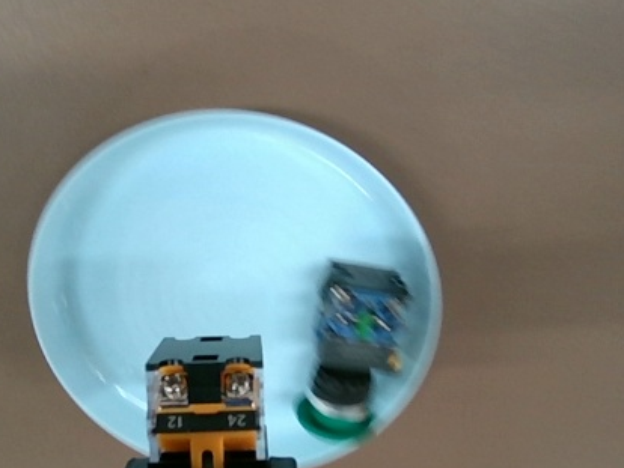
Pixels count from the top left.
* **the point at <177, 410> z distance from camera:** 13.8 cm.
* **distance from camera to the orange switch:** 13.8 cm.
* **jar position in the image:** Can't see any jar.
* **the blue plate seen at <184, 235> / the point at <591, 280> distance:** 18.6 cm.
* **depth at the point at <183, 408>:** 13.9 cm.
